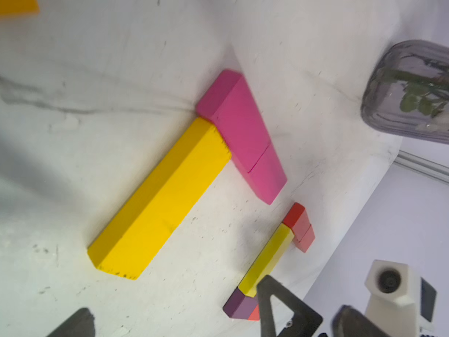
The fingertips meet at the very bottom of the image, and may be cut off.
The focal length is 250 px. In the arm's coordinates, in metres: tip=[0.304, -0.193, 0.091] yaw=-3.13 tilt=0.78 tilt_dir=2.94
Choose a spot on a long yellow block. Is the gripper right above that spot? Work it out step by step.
Long yellow block: pixel (158, 198)
Where the gripper would land: (141, 234)
Offset right in the image ≈ 0.013 m
Offset up in the image ≈ 0.015 m
Image right, in the arm's axes = (cos(yaw), sin(yaw)) = (cos(-3.13), sin(-3.13)) = (-1.000, -0.012)
Image up, in the arm's axes = (-sin(yaw), cos(yaw)) = (0.012, -1.000)
Move = offset right × image right + offset up × image up = 0.013 × (-1.000, -0.012) + 0.015 × (0.012, -1.000) = (-0.013, -0.015) m
New position = tip + move = (0.304, -0.193) + (-0.013, -0.015) = (0.291, -0.208) m
Length of the move = √((-0.013)² + (-0.015)²) = 0.01985 m
Lined up (within 0.02 m)? 0.01985 < 0.02, so yes
